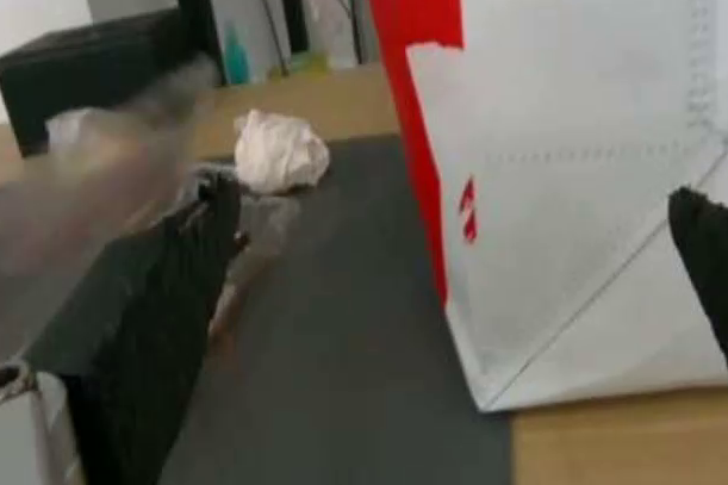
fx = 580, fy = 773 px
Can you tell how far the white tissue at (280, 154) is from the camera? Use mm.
509 millimeters
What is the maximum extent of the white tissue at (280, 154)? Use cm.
8.3 centimeters
